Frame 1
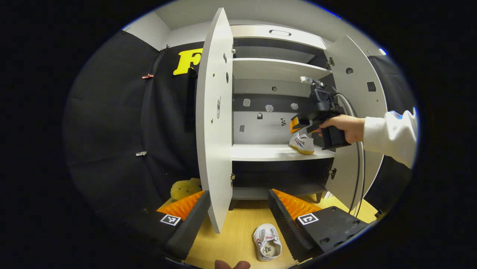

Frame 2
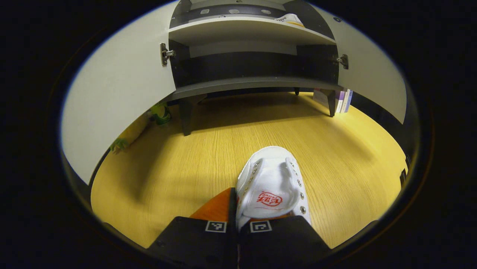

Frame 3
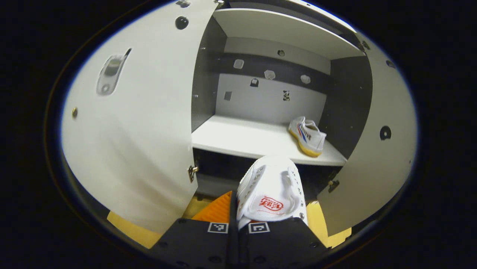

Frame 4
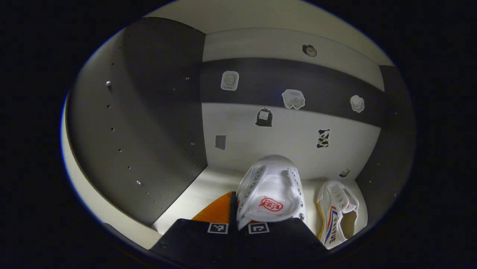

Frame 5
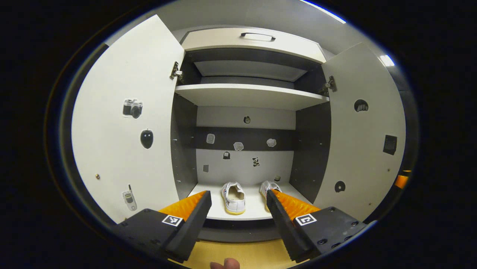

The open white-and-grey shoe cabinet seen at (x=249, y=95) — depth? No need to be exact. The distance between the camera and the open white-and-grey shoe cabinet seen at (x=249, y=95) comes out to 39cm.
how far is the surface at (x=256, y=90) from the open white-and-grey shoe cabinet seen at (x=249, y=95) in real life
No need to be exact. As the crow flies, the open white-and-grey shoe cabinet seen at (x=249, y=95) to the surface at (x=256, y=90) is 5cm.
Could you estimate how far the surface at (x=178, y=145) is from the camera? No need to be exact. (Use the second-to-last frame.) The z-distance from the camera to the surface at (x=178, y=145) is 22cm.
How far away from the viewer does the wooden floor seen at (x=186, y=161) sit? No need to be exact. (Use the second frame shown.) The depth at the wooden floor seen at (x=186, y=161) is 23cm.
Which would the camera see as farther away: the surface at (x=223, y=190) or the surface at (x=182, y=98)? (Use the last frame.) Comparing how far the surface at (x=223, y=190) and the surface at (x=182, y=98) are from the camera, the farther is the surface at (x=223, y=190).
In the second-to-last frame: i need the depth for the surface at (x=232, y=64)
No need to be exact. The image puts the surface at (x=232, y=64) at a depth of 22cm.
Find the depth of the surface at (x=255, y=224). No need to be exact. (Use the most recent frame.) The distance from the camera to the surface at (x=255, y=224) is 40cm.
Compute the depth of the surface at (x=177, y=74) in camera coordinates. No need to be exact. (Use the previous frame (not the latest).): The surface at (x=177, y=74) lies at roughly 18cm from the camera.
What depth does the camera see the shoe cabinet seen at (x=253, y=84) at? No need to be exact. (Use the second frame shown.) By my estimate, the shoe cabinet seen at (x=253, y=84) is 23cm from the camera.
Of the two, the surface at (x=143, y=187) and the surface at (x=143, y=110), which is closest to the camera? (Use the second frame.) The surface at (x=143, y=187) and the surface at (x=143, y=110) differ in depth, and the closer of them is the surface at (x=143, y=110).
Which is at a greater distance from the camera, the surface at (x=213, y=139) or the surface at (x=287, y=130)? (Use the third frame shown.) Looking at the surface at (x=213, y=139) and the surface at (x=287, y=130), the one further back is the surface at (x=287, y=130).
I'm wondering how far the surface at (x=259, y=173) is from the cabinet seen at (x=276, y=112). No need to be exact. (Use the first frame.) The cabinet seen at (x=276, y=112) and the surface at (x=259, y=173) sit about 42cm from each other.
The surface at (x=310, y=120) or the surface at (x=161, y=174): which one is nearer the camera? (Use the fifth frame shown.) From the camera's viewpoint, the closer of the surface at (x=310, y=120) and the surface at (x=161, y=174) is the surface at (x=161, y=174).
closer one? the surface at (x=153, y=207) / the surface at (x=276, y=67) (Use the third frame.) Comparing the surface at (x=153, y=207) and the surface at (x=276, y=67), the smaller distance from the camera belongs to the surface at (x=153, y=207).
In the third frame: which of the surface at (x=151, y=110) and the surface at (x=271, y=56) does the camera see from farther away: Out of the surface at (x=151, y=110) and the surface at (x=271, y=56), the one further from the camera is the surface at (x=271, y=56).
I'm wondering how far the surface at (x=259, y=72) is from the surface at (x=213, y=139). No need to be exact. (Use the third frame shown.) The surface at (x=213, y=139) and the surface at (x=259, y=72) are 37cm apart.
